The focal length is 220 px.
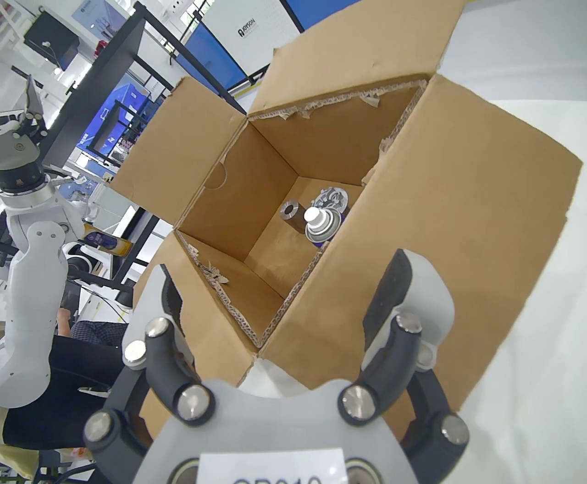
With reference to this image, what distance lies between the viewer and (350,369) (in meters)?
0.144

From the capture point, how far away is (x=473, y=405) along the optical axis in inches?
7.03

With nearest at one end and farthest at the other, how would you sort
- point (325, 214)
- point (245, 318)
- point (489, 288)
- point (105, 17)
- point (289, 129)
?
point (489, 288), point (245, 318), point (325, 214), point (289, 129), point (105, 17)

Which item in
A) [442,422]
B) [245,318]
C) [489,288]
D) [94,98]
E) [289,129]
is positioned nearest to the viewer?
[442,422]

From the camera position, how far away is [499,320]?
0.140 metres

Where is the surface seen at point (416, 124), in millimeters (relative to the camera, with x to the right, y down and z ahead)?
(90, -80, 145)

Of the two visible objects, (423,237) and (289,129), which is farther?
(289,129)

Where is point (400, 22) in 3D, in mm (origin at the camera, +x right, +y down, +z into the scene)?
(104, -200, 180)

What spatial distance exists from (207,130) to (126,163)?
140 millimetres

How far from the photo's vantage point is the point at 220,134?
0.387 metres

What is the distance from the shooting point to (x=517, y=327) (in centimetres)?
17.9

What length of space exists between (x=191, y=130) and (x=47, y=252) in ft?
1.016

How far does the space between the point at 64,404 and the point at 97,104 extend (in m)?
0.963

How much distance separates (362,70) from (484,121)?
0.116m

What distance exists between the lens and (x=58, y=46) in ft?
7.850

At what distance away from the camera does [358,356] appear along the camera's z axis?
14.3 cm

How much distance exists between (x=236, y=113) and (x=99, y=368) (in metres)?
0.919

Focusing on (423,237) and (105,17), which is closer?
(423,237)

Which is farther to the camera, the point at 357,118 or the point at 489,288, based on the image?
the point at 357,118

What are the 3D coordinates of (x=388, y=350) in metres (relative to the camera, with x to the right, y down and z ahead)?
(0.032, 0.034, 0.069)

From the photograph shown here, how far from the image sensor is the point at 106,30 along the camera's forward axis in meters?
2.476

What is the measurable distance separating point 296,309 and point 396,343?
8.7 cm

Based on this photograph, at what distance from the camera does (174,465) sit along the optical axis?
48mm
